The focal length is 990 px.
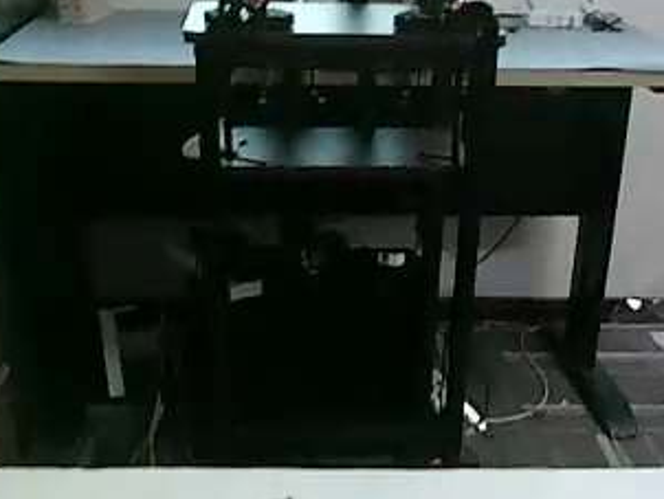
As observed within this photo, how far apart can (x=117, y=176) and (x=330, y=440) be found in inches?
25.47

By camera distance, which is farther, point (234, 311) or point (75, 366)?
point (75, 366)

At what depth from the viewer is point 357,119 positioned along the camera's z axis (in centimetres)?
146.3

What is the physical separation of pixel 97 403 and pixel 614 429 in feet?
3.246

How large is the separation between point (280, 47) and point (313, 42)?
3.8 cm

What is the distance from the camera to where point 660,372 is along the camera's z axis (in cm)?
206.6

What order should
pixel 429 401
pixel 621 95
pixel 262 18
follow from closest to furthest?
1. pixel 262 18
2. pixel 429 401
3. pixel 621 95

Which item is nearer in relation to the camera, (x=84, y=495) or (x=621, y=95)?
(x=84, y=495)

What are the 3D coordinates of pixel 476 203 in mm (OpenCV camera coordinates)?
(186, -59, 1288)

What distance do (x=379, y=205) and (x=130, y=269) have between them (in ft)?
1.845

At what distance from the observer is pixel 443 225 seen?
1510mm

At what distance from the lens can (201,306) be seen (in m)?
1.515

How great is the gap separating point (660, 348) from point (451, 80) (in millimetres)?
1120

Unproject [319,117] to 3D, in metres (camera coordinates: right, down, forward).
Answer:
(-0.017, -0.192, 1.476)

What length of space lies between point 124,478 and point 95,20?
1.550 m

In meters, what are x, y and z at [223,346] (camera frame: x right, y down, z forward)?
(-0.158, 0.140, 1.434)

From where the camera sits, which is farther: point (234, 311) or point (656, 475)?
point (234, 311)

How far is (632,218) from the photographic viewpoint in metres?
2.214

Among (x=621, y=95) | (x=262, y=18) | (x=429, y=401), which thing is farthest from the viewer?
(x=621, y=95)

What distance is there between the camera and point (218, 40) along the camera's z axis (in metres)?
1.152

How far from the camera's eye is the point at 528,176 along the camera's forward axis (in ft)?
6.335

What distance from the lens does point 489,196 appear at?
1956mm

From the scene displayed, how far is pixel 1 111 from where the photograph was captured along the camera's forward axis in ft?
5.332
